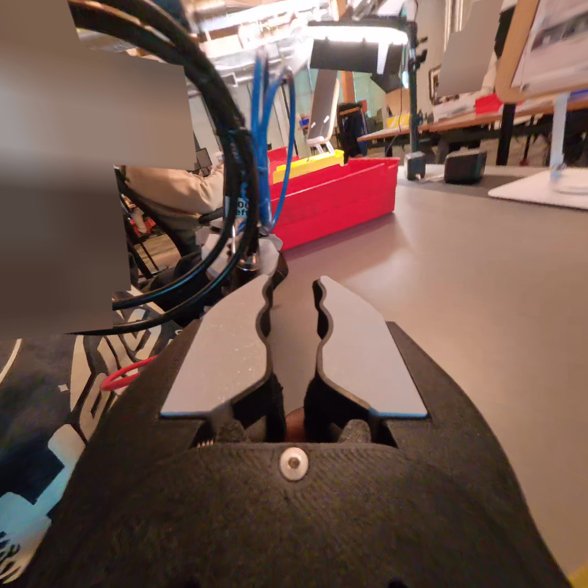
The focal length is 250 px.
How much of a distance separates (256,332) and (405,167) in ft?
2.70

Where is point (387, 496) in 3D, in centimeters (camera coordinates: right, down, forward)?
(1.7, 3.7, 4.6)

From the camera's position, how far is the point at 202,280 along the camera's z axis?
33.6 cm

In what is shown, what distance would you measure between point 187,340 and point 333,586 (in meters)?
0.07

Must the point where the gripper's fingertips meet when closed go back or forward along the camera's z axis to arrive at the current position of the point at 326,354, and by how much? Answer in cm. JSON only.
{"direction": "back", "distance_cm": 6.5}

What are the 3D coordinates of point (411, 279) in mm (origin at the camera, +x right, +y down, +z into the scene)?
(150, -19, 315)

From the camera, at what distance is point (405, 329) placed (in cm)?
24.9

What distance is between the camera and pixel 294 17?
461.0 cm

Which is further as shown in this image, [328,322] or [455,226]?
[455,226]

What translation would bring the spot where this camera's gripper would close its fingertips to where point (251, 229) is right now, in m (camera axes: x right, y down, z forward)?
(-0.029, -0.036, 0.025)

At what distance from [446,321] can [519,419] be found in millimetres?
101

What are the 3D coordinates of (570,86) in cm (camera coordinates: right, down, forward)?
(39.1, -29.3, 34.9)

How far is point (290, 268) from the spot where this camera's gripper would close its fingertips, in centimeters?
29.0

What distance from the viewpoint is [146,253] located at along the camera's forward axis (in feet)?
10.68

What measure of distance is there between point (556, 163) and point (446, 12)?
6.28 m

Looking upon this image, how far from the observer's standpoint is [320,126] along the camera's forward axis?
3.918 ft

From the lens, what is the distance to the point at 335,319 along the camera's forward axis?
0.312 feet

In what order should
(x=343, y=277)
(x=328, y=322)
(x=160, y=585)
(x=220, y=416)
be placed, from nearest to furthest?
1. (x=160, y=585)
2. (x=220, y=416)
3. (x=328, y=322)
4. (x=343, y=277)

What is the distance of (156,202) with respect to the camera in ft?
3.32

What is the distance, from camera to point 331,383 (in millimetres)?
71

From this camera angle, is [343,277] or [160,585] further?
[343,277]

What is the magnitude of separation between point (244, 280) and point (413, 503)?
0.584 ft

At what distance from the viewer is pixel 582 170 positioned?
17.16 inches

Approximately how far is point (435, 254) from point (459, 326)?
0.494 feet

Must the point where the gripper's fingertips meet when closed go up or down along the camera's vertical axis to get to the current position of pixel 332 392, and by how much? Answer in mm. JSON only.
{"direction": "down", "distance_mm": 36}

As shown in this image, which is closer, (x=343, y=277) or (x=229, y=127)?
(x=229, y=127)

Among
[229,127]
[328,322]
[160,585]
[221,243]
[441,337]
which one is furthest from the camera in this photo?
[441,337]
